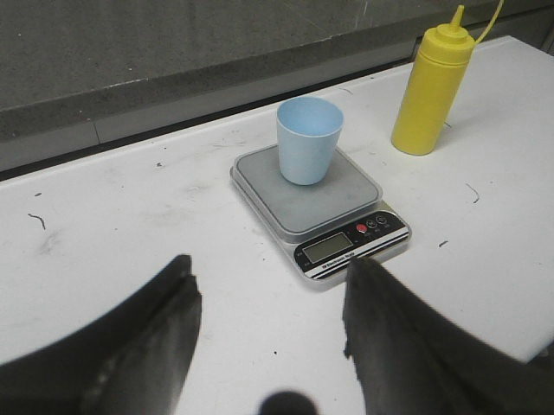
### Tell me: the surface at 494,53 or the surface at 537,96, which is nearer the camera?
[A] the surface at 494,53
[B] the surface at 537,96
B

### How far does the camera sit from the surface at 382,105?
[A] 34.8cm
[B] 17.0cm
[C] 71.3cm
[D] 8.3cm
C

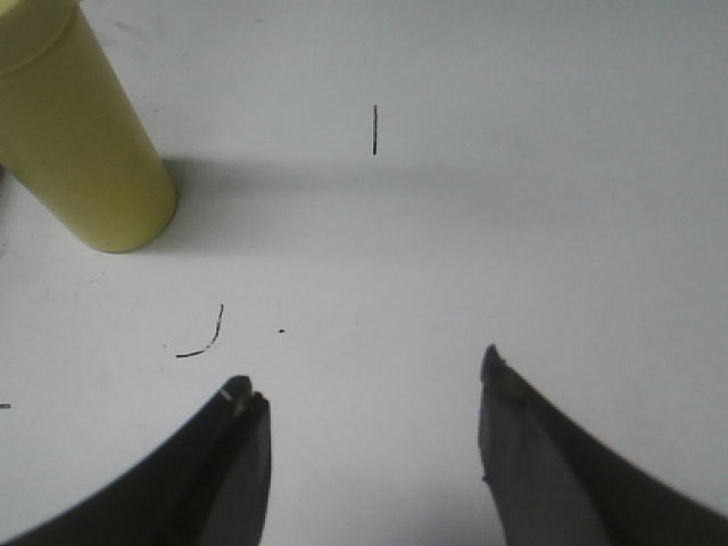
### Tell me: the surface at 108,515 or the surface at 22,230, which is nearer the camera?
[A] the surface at 108,515
[B] the surface at 22,230
A

### How far does the camera sit from the surface at 524,316?
[A] 3.0cm
[B] 6.7cm
[C] 31.9cm
[D] 14.6cm
C

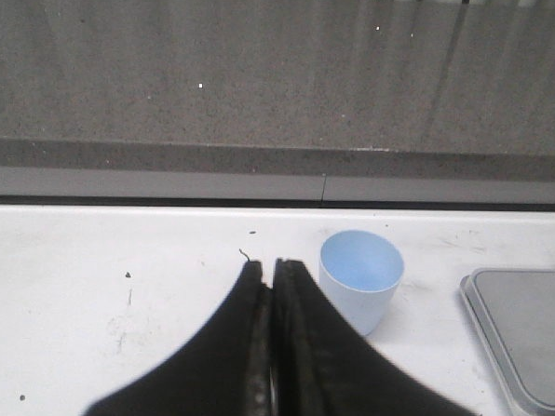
### Tell me: the surface at 299,176 or the surface at 426,357, which is nearer the camera?
[A] the surface at 426,357
[B] the surface at 299,176
A

### How far does the camera sit from the surface at 102,70?
[A] 133.0cm
[B] 64.9cm
[C] 31.7cm
B

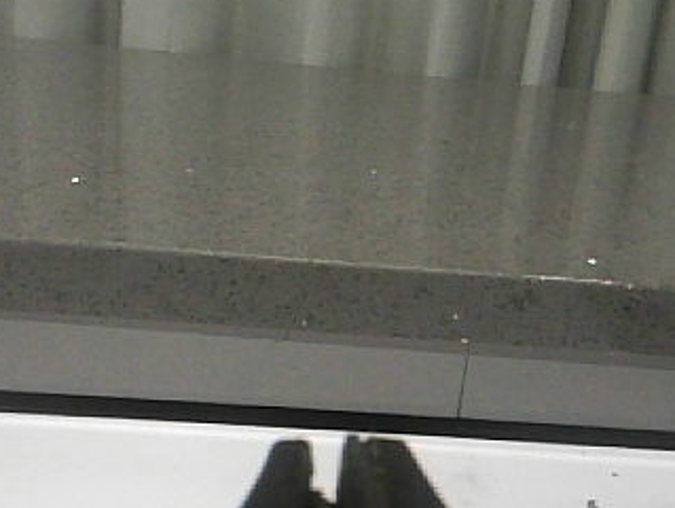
### Tell me: the surface at 434,64 or the surface at 104,216, which is nearer the camera?
[A] the surface at 434,64
[B] the surface at 104,216
B

### How far does the camera sit from the surface at 464,51?
[A] 112.2cm
[B] 34.3cm
[C] 62.1cm
A

